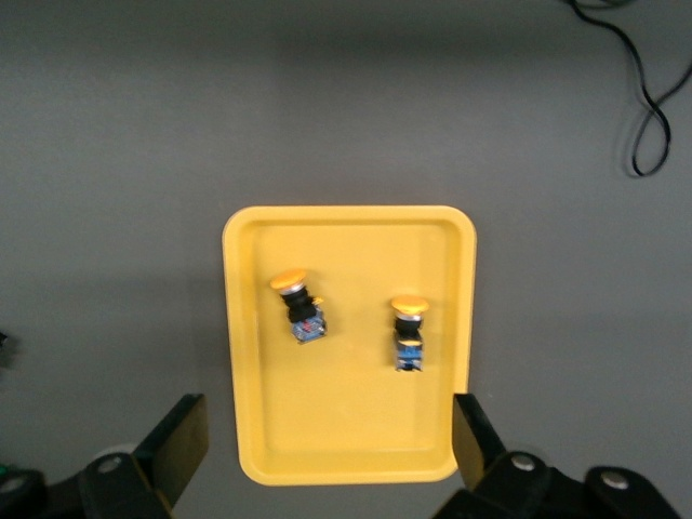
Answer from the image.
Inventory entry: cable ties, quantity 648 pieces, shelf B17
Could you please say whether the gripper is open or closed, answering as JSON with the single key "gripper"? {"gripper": "open"}
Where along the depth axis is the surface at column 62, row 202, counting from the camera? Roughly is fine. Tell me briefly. Depth: 46 cm.
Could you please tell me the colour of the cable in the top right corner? Black
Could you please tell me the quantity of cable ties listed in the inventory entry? 648 pieces
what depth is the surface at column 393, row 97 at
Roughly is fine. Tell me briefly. 44 cm from the camera.
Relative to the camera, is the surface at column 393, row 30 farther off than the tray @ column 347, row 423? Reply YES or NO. NO.
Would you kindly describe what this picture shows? A yellow tray holding two small toy-like objects with orange-yellow round tops sits on a grey surface, with dark gripper fingers at the bottom and a cable at the top right.
